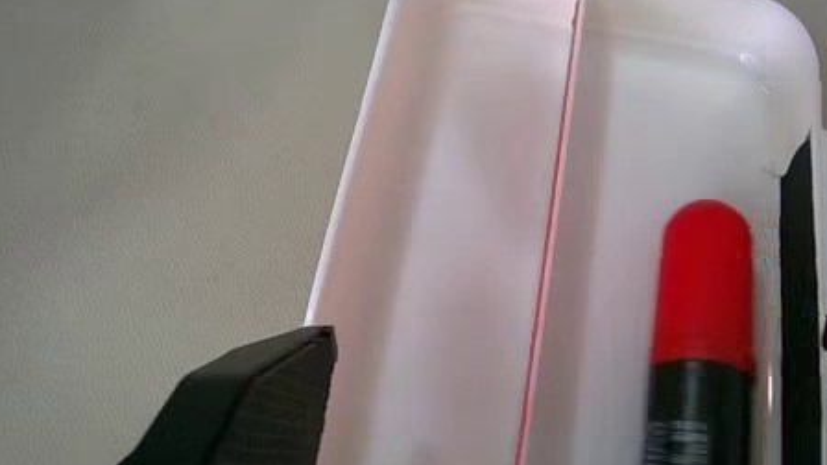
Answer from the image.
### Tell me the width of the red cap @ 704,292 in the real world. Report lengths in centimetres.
1.7 centimetres

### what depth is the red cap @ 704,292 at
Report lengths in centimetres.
12.9 centimetres

